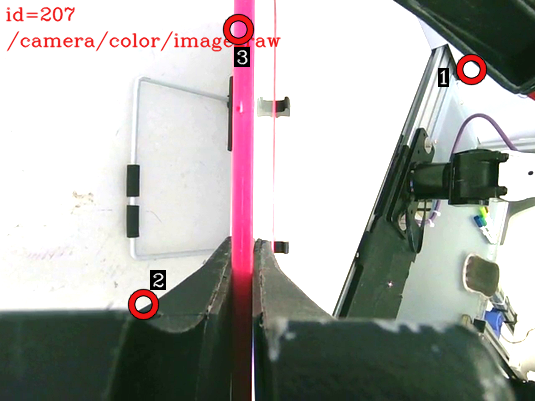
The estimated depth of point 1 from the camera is 749 mm.
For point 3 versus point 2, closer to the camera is point 3.
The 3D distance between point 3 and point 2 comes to 266 mm.
